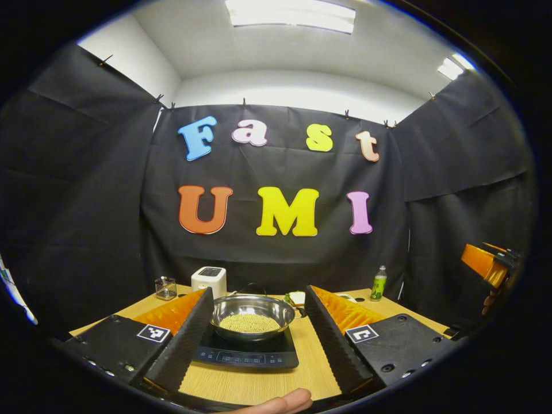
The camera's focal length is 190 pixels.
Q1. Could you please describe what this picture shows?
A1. A fisheye view shows a wooden table with a metal bowl of pale yellow beans or grains on a black cooktop between two gripper jaws, with black curtains behind bearing colourful letters that spell "Fast UMI".

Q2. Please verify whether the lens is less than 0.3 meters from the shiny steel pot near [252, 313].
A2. No.

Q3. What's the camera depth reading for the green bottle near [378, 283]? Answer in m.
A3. 0.662 meters.

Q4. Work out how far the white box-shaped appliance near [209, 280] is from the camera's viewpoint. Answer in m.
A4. 0.616 meters.

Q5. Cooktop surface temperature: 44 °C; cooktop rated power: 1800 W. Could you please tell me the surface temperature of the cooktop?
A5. The cooktop's surface temperature is 44 °C.

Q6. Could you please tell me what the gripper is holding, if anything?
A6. Nothing; its jaws are open.

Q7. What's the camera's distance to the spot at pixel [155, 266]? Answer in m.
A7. 0.840 meters.

